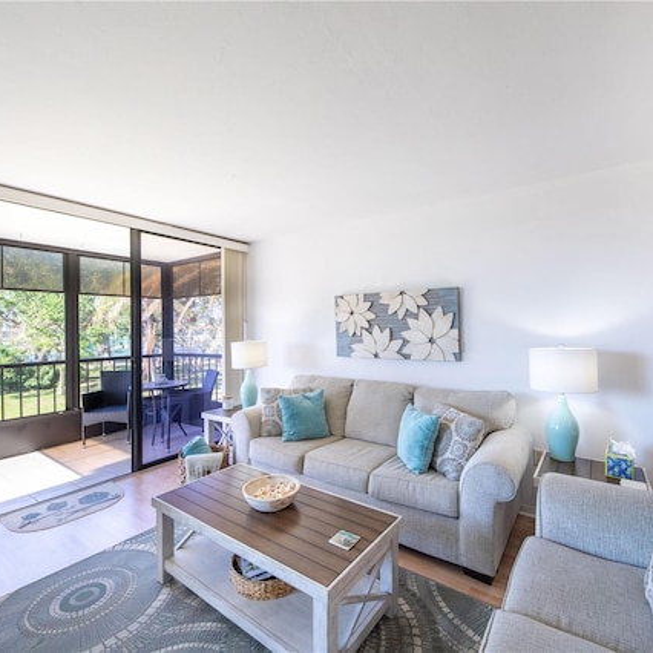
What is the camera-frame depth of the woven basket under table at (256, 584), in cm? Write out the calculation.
Opposite edges: (231, 558), (292, 592)
Physical span across the line of sight ~ 31.6 cm
Span in pixels = sqrt((292 - 231)**2 + (592 - 558)**2) = 70 px
Focal length ~ 370 px
Distance from the camera = focal length * physical span / span in pixels = 370 * 31.6 / 70 = 167.0 cm
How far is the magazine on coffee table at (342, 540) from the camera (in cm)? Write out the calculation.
Opposite edges: (333, 535), (356, 545)
Physical span across the line of sight ~ 10.6 cm
Span in pixels = sqrt((356 - 333)**2 + (545 - 535)**2) = 25 px
Distance from the camera = focal length * physical span / span in pixels = 370 * 10.6 / 25 = 156.9 cm
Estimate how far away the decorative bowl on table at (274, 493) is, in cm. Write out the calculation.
Opposite edges: (241, 490), (300, 488)
Physical span across the line of sight ~ 30.3 cm
Span in pixels = sqrt((300 - 241)**2 + (490 - 488)**2) = 59 px
Distance from the camera = focal length * physical span / span in pixels = 370 * 30.3 / 59 = 190.0 cm
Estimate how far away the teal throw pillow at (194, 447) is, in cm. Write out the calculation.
Opposite edges: (180, 451), (210, 445)
Physical span across the line of sight ~ 24.5 cm
Span in pixels = sqrt((210 - 180)**2 + (451 - 445)**2) = 31 px
Distance from the camera = focal length * physical span / span in pixels = 370 * 24.5 / 31 = 292.4 cm
